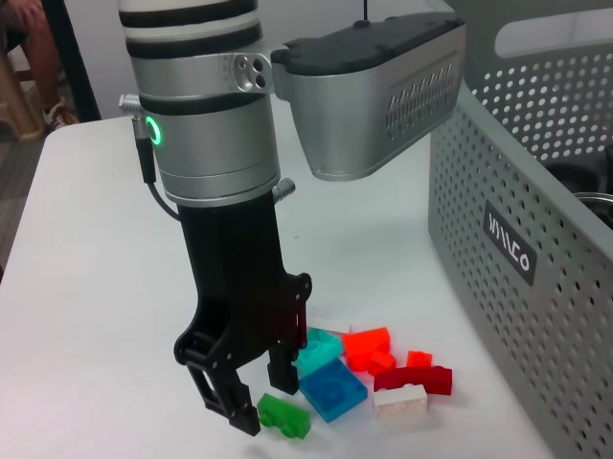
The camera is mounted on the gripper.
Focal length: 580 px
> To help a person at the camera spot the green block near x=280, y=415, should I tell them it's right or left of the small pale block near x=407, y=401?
Left
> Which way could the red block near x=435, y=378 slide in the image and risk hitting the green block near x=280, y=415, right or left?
Left
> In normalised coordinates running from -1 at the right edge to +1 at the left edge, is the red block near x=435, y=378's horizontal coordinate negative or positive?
Negative
